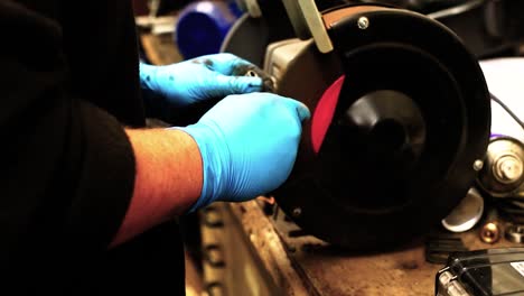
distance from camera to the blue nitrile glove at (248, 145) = 69 cm
